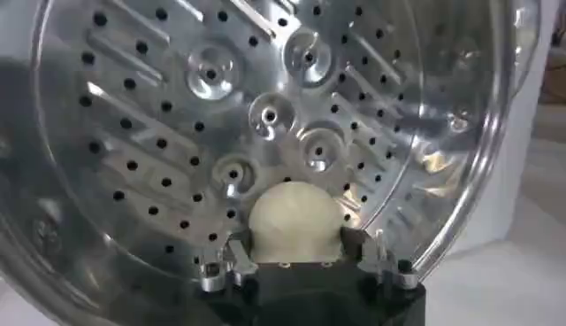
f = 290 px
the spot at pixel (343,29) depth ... 0.220 m
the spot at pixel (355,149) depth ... 0.252 m
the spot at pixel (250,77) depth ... 0.205 m
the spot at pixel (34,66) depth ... 0.152 m
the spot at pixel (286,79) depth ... 0.215 m
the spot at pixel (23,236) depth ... 0.133 m
